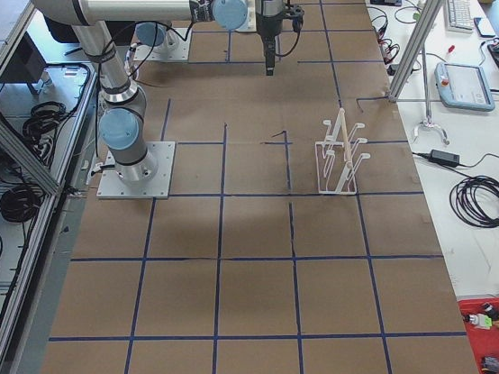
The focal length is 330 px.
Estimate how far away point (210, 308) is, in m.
0.984
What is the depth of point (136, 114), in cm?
108.8
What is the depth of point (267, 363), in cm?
91.1
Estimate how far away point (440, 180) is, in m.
1.297
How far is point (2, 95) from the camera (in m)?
2.402
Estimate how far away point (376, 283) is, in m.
1.020
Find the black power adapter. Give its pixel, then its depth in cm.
(437, 155), 133.9 cm
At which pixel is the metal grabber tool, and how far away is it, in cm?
(429, 123), 143.3 cm
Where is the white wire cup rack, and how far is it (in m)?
(339, 159), 1.234 m
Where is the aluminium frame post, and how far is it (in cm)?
(426, 19), 110.5 cm
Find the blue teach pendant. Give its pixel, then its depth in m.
(460, 85), 1.523 m
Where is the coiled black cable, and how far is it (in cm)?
(480, 200), 124.3 cm
